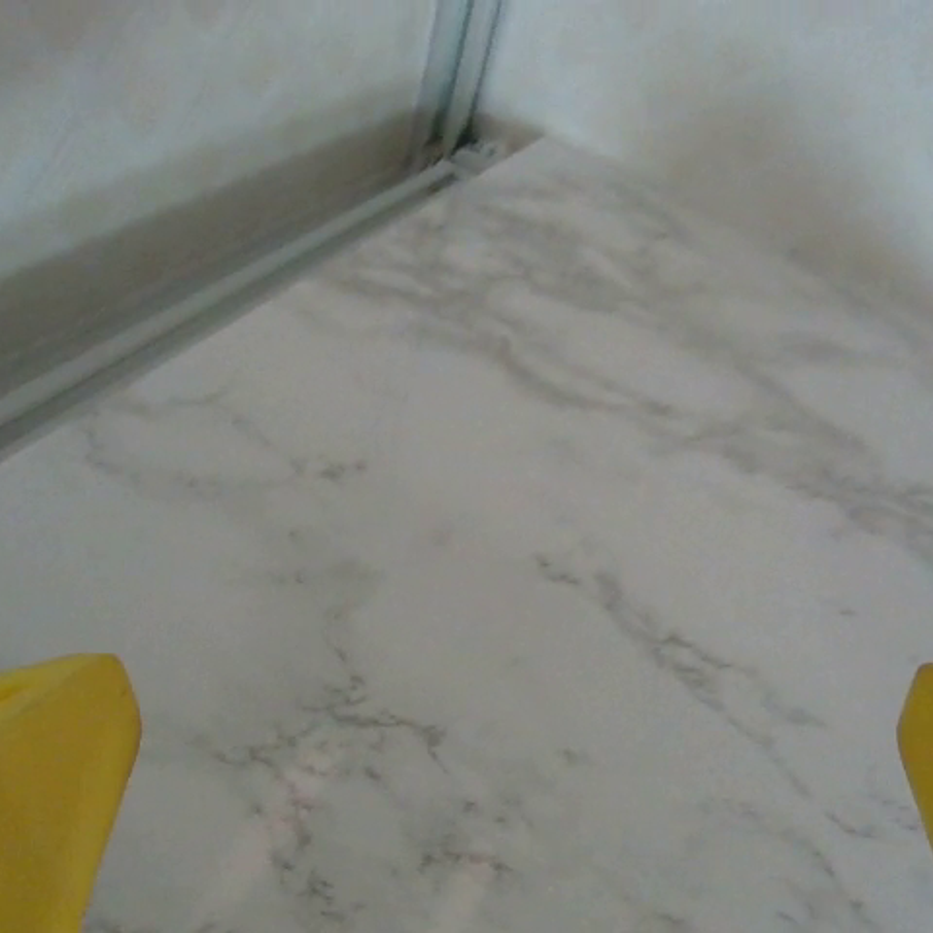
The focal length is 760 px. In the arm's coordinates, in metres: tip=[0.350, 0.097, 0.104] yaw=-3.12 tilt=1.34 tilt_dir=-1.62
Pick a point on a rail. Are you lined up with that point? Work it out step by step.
Rail: pixel (183, 310)
Spot straight below the gripper: (391, 921)
Error right in the image ≈ -0.104 m
Error up in the image ≈ 0.196 m
Image right, in the arm's axes = (cos(yaw), sin(yaw)) = (cos(-3.12), sin(-3.12)) = (-1.000, -0.022)
Image up, in the arm's axes = (-sin(yaw), cos(yaw)) = (0.022, -1.000)
Move = error right × image right + error up × image up = -0.104 × (-1.000, -0.022) + 0.196 × (0.022, -1.000) = (0.108, -0.194) m
Goal = tip + move = (0.350, 0.097) + (0.108, -0.194) = (0.458, -0.097) m
Length of the move = √(0.108² + (-0.194)²) = 0.222 m
Lined up (within 0.02 m)? 0.222 ≥ 0.02, so no
